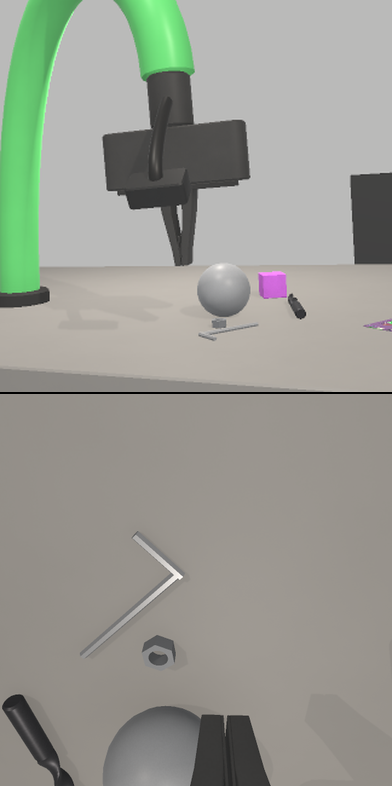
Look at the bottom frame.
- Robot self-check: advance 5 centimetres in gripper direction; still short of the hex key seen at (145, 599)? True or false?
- true
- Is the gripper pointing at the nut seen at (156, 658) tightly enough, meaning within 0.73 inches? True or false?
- false
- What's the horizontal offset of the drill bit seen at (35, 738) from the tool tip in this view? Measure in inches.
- left by 4.4 inches
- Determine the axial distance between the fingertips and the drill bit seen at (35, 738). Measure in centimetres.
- approximately 7.1 centimetres
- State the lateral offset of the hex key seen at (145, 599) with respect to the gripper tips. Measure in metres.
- left by 0.034 metres
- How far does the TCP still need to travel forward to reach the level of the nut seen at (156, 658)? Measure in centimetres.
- approximately 7.4 centimetres
